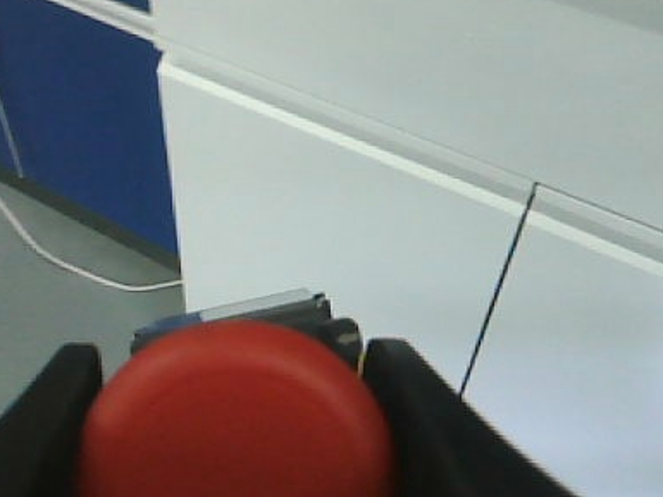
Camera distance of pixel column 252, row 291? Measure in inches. 39.4
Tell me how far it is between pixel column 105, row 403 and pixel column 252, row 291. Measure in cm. 90.5
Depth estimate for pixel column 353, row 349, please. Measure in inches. 5.4
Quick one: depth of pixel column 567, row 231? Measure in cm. 67.1
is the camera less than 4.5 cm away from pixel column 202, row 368 no
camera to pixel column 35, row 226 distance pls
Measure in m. 1.426
